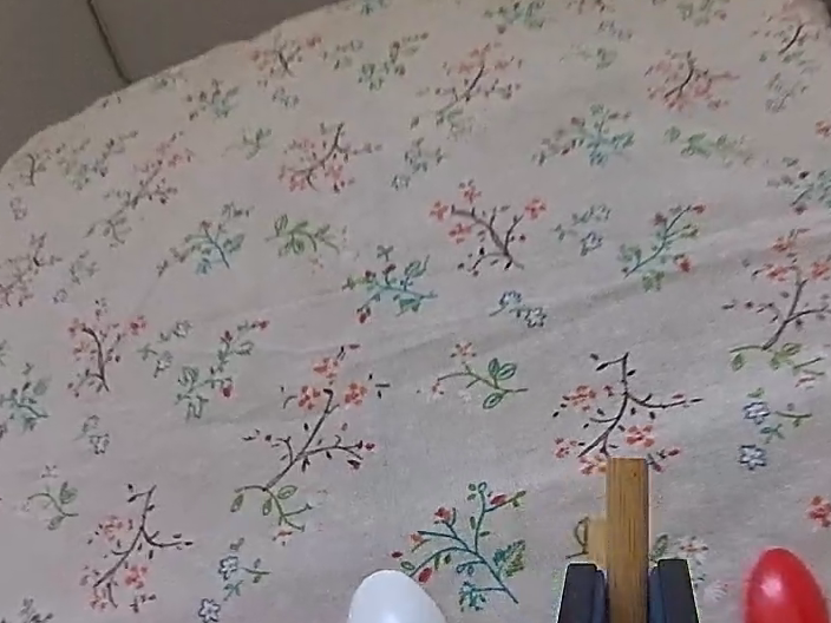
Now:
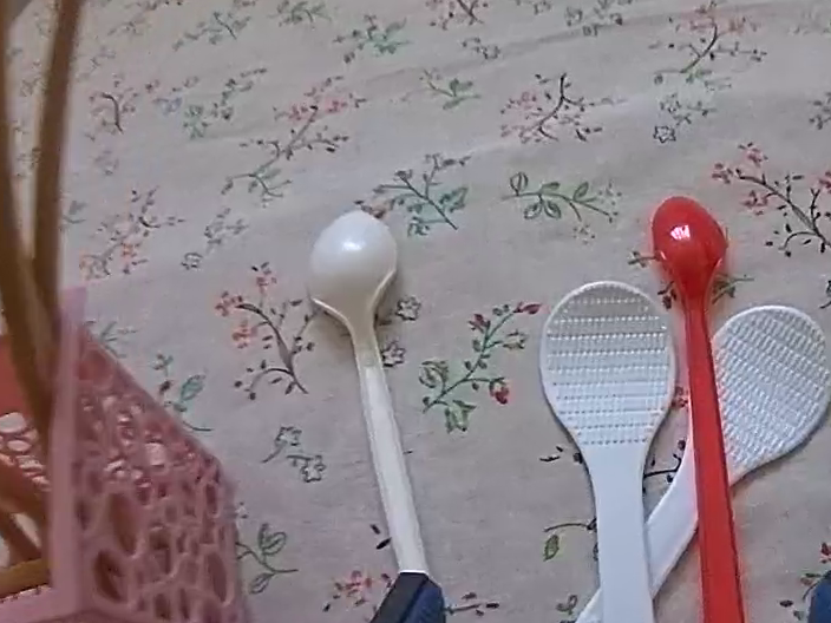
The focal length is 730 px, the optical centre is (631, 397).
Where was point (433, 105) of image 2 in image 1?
[472, 400]
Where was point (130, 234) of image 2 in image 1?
[132, 550]
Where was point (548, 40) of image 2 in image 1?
[602, 298]
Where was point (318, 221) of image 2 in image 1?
[349, 575]
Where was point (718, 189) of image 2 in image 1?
[816, 534]
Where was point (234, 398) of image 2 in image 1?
out of view
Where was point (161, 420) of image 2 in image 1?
out of view
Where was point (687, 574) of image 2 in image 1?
out of view
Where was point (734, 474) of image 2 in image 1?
out of view
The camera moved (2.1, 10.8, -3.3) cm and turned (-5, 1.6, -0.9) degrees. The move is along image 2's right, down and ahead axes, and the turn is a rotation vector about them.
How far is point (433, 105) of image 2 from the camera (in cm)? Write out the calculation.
Match in image 1: (472, 400)
Lens distortion: too large to triangulate
Depth by eye ~ 29.9 cm
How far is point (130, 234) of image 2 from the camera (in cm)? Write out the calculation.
Match in image 1: (132, 550)
Lens distortion: too large to triangulate
Depth by eye ~ 26.1 cm
